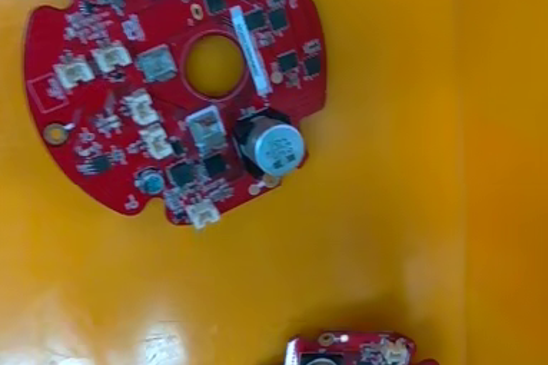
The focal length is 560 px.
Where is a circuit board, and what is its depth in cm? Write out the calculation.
Position in the image: (112, 90)
Endpoints: (30, 110), (319, 27)
Span in pixels = √((319 - 30)² + (110 - 27)²) = 301 px
True span ≈ 9.0 cm
Depth = focal length × true span / span in pixels = 560 × 9.0 / 301 = 16.7 cm
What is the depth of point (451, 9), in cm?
19.0
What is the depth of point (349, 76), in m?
0.189
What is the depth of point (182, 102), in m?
0.168
